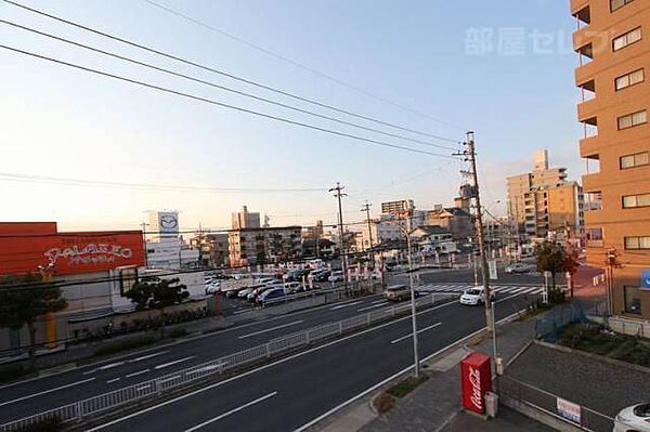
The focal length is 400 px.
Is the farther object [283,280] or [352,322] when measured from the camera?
[283,280]

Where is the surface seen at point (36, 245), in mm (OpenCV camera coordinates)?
(-20332, 2060, 28188)

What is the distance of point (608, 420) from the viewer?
10961 millimetres

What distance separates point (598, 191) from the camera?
82.2ft

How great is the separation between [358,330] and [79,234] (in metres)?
22.2

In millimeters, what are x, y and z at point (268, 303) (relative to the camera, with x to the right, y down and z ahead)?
(-5591, 8626, 39344)

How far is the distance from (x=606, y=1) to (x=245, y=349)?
29566mm

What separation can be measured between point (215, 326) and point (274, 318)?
15.6 feet

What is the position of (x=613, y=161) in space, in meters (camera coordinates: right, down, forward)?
(17.11, -3.21, 23.72)

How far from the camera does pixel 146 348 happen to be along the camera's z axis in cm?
2567

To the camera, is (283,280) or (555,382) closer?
(555,382)

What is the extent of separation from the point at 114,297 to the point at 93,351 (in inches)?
311

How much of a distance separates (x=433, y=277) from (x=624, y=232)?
3363 centimetres

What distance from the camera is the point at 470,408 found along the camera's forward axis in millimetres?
12984

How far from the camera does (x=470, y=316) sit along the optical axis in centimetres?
2864

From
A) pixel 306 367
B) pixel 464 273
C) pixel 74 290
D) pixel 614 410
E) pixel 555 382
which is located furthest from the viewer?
pixel 464 273

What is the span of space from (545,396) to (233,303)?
35470 millimetres

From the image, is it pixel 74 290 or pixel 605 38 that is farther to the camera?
pixel 74 290

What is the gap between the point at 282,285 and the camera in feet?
152

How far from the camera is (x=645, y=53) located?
71.3ft

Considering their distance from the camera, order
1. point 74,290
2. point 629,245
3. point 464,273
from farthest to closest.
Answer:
point 464,273
point 74,290
point 629,245

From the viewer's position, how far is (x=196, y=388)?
54.3 ft

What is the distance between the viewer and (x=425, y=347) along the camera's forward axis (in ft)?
70.2
